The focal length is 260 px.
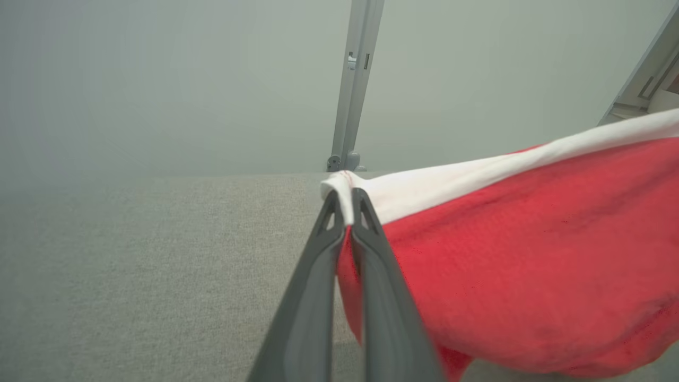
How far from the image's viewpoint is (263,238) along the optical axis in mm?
269

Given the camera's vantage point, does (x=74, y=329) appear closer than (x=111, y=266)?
Yes

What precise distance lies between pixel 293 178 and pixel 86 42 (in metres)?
0.462

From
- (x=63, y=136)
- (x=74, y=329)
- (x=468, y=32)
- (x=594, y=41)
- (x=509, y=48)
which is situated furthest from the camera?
(x=594, y=41)

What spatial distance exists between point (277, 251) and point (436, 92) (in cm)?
63.4

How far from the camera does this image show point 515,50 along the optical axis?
692mm

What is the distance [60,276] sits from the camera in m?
0.205

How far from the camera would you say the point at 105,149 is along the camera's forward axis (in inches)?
21.74

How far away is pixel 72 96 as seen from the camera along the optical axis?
48.0cm

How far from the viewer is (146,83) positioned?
504mm

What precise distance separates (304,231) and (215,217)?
0.100 meters

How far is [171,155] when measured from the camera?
1.963 feet

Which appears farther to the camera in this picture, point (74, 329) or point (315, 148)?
point (315, 148)

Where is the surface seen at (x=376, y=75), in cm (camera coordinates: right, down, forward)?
(9.1, -26.4, 63.4)

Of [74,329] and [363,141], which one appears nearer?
[74,329]

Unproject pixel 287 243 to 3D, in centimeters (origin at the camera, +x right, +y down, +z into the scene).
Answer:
(-5.3, 6.3, 26.8)

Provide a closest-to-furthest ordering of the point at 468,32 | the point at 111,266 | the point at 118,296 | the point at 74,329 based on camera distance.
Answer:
the point at 74,329
the point at 118,296
the point at 111,266
the point at 468,32

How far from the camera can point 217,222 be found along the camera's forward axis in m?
0.281

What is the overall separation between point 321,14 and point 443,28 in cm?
29.8

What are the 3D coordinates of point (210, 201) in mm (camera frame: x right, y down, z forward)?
(-156, 22, 312)

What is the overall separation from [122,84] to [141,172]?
0.671ft

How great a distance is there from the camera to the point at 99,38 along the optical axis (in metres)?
0.442

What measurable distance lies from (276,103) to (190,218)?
0.386 m
